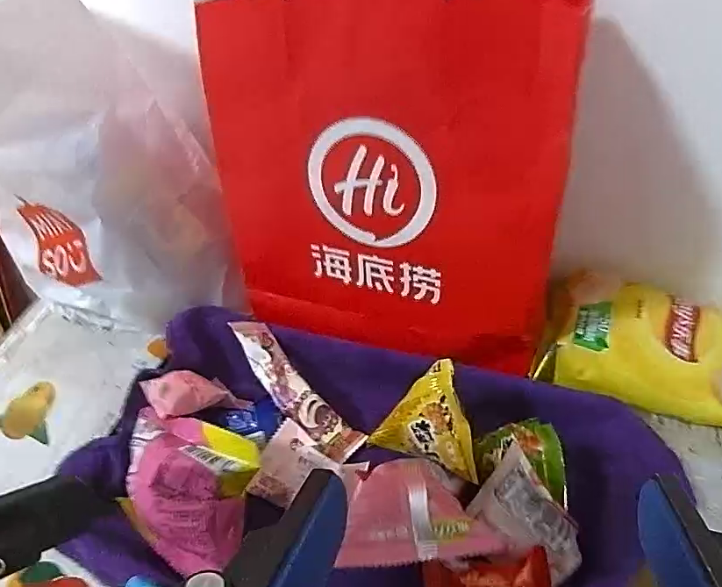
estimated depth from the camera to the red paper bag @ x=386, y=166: 307mm.
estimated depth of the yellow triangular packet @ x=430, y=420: 299mm.
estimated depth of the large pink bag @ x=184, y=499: 271mm.
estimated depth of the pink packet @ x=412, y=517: 248mm.
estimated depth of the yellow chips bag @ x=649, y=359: 339mm.
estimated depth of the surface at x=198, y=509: 271mm.
